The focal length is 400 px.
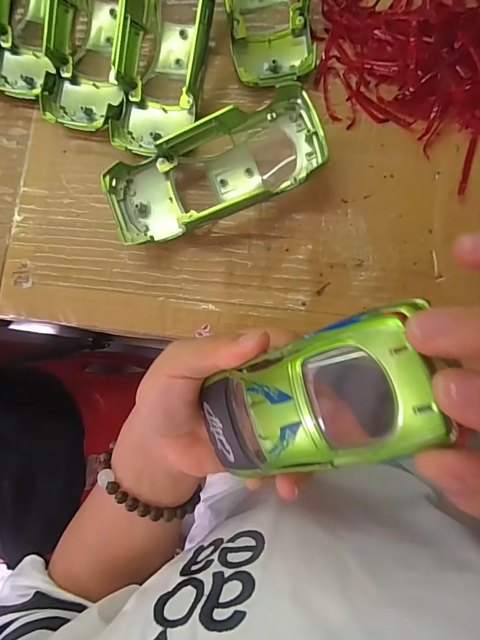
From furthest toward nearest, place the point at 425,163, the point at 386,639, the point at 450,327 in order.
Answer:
the point at 425,163 → the point at 386,639 → the point at 450,327

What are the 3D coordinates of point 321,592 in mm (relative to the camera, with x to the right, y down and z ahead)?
(37, 124, 180)

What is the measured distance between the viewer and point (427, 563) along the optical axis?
0.642 feet

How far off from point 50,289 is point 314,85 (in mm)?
221

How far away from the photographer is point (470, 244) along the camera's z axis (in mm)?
123

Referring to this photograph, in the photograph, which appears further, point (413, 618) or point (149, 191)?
point (149, 191)

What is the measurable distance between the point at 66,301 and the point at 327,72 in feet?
0.747

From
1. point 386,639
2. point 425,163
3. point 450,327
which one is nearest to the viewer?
point 450,327

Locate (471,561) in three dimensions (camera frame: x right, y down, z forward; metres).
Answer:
(0.115, 0.120, 0.198)

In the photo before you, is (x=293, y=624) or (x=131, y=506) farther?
(x=131, y=506)

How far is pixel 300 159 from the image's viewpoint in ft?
0.794

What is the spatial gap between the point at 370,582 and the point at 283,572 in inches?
1.60

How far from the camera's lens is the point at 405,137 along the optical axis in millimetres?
245

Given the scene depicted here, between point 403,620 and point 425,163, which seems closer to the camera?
point 403,620

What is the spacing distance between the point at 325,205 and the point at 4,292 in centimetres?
22.6

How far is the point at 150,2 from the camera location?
260 millimetres

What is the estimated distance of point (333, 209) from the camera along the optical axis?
9.80 inches

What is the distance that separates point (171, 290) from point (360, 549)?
182 millimetres

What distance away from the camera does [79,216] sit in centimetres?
27.3

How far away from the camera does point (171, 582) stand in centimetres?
20.3

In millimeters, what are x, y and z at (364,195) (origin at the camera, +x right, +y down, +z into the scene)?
(78, -78, 247)

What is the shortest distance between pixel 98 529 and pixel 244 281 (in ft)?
0.685

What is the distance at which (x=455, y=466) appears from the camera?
11.9 centimetres
